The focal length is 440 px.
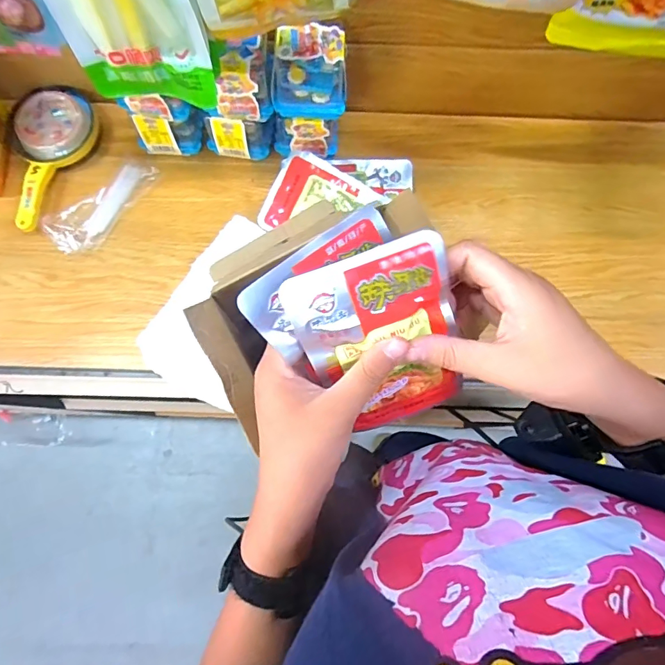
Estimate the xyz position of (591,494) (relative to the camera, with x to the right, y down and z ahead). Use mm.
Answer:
(143, 90, 245)

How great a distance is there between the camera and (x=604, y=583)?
0.601ft

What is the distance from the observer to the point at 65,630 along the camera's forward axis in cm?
120.0

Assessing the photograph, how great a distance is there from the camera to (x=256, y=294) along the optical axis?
0.781ft

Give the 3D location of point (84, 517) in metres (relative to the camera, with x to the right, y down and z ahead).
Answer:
(-0.718, 0.538, 1.286)

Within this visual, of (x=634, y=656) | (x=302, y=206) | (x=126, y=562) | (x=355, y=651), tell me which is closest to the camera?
(x=634, y=656)

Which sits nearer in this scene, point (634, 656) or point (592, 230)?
point (634, 656)

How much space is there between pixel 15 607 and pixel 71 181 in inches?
51.20

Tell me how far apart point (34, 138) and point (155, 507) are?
3.582ft

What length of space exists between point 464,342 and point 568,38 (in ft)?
0.920

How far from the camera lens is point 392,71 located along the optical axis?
47.0 centimetres

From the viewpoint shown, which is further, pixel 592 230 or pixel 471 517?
pixel 592 230

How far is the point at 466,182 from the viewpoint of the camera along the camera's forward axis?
0.505 meters

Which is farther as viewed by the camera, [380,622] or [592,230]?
[592,230]

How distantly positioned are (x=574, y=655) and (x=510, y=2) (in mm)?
377

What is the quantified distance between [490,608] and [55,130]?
0.578m

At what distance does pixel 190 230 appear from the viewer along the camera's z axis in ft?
1.602

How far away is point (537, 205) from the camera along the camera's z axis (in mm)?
491

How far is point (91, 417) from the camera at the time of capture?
1.261m

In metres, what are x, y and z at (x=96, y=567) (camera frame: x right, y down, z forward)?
(-0.665, 0.663, 1.249)

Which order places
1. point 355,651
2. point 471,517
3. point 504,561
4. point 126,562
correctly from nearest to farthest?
1. point 355,651
2. point 504,561
3. point 471,517
4. point 126,562

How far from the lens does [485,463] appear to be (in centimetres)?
30.1

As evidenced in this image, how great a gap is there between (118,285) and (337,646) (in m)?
0.409
